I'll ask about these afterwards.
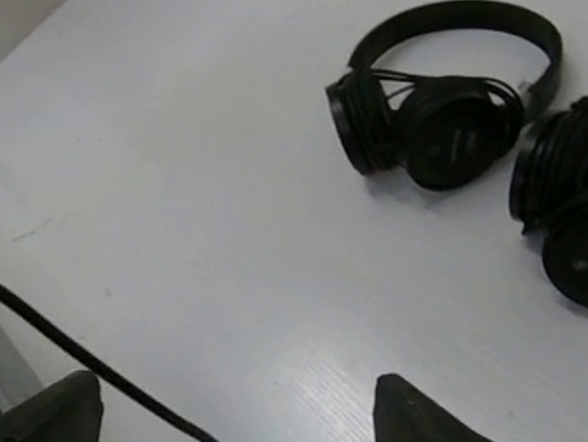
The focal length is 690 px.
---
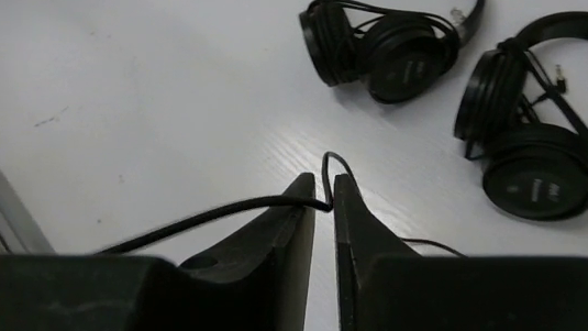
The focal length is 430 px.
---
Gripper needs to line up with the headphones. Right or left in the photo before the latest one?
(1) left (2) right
(2)
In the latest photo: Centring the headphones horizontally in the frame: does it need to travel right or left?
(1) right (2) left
(2)
